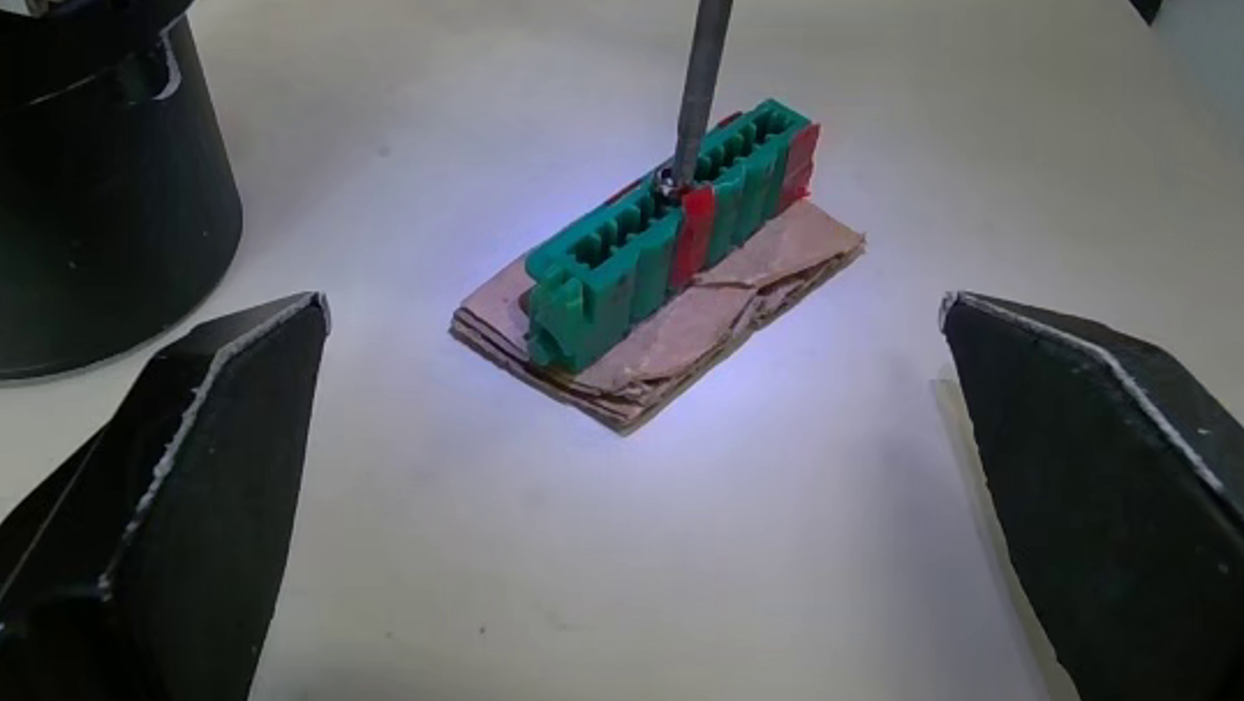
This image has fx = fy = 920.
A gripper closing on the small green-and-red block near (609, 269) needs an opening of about 0.014 meters.
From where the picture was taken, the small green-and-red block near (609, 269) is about 0.104 meters away.
